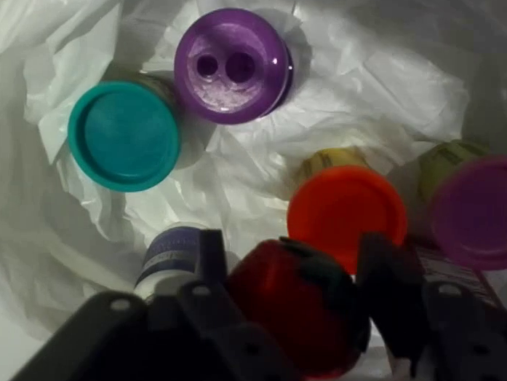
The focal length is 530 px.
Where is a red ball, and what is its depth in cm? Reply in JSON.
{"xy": [281, 311], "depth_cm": 14.4}
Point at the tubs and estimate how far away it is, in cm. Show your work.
Location: (126, 137)
Edges: (68, 136), (179, 136)
Apparent size = 179 - 68 = 111 px
Physical size ≈ 5.0 cm
Depth = focal length × physical size / apparent size = 530 × 5.0 / 111 = 23.9 cm
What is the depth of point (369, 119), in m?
0.261
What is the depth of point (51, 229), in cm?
29.3
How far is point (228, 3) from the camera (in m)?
0.252
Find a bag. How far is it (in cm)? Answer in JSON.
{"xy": [369, 63], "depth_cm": 24.9}
